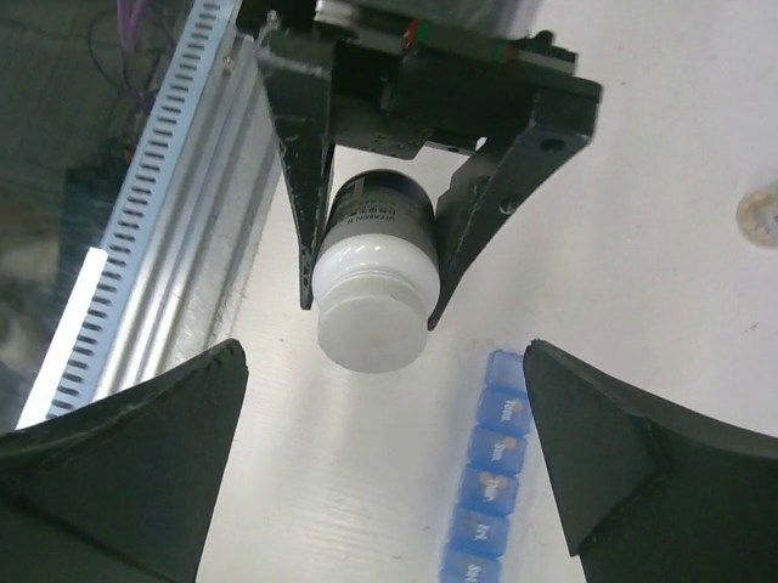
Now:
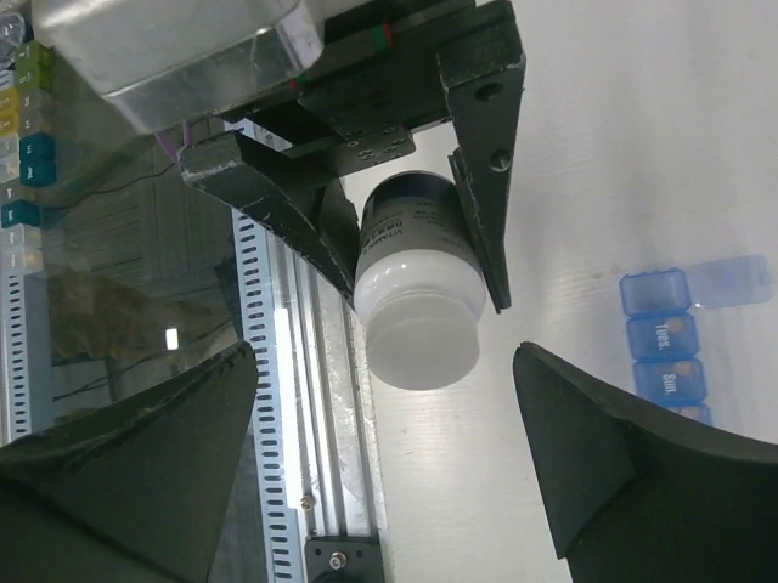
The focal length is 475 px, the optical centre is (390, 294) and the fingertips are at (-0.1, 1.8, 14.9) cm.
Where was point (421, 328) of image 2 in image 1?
[390, 313]
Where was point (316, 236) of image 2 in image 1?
[319, 182]
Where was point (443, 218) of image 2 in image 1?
[425, 227]
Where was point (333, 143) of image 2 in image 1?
[360, 110]
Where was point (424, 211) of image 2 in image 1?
[415, 214]
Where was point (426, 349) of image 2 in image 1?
[382, 334]
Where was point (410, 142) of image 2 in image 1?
[417, 150]
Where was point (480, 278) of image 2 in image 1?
[438, 293]
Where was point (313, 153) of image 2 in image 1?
[336, 107]
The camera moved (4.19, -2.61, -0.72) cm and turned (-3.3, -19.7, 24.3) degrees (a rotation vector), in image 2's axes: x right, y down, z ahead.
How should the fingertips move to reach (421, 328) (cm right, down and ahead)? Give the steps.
In image 1: (390, 313)
Lens distortion: small
Corrected for the turn = (390, 313) rotated by (3.3, 19.7, -24.3) degrees = (557, 249)
Shift in x = 557 − 421 = 136 px
Pixels from centre = 557 − 390 = 167 px
Depth = (focal length × move right − pixels from centre × move ahead) / shift = (475 × 4.19 − 167 × (-0.72)) / 136 = (1990.25 − (-120.24)) / 136 = 2110.49 / 136 = 15.5 cm
Right of the camera = (x − centre x) × depth / focal length = (421 − 390) × 15.5 / 475 = 1.0 cm
Down from the camera = (y − centre y) × depth / focal length = (328 − 294) × 15.5 / 475 = 1.1 cm
From the fingertips = (right, down, depth) − fingertips = (1.0, 1.1, 15.5) − (-0.1, 1.8, 14.9) = (1.1, -0.7, 0.6) cm
If I closed now, would that point be between the fingertips? maybe
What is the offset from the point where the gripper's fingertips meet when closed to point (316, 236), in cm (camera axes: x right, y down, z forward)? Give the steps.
In image 1: (319, 182)
Lens distortion: small
Corrected for the turn = (319, 182) rotated by (3.3, 19.7, -24.3) degrees = (433, 160)
Shift in x = 433 − 316 = 117 px
Pixels from centre = 433 − 390 = 43 px
Depth = (focal length × move right − pixels from centre × move ahead) / shift = (475 × 4.19 − 43 × (-0.72)) / 117 = (1990.25 − (-30.96)) / 117 = 2021.21 / 117 = 17.3 cm
Right of the camera = (x − centre x) × depth / focal length = (316 − 390) × 17.3 / 475 = -2.7 cm
Down from the camera = (y − centre y) × depth / focal length = (236 − 294) × 17.3 / 475 = -2.1 cm
From the fingertips = (right, down, depth) − fingertips = (-2.7, -2.1, 17.3) − (-0.1, 1.8, 14.9) = (-2.6, -3.9, 2.4) cm
If I closed now, would that point be between the fingertips? no
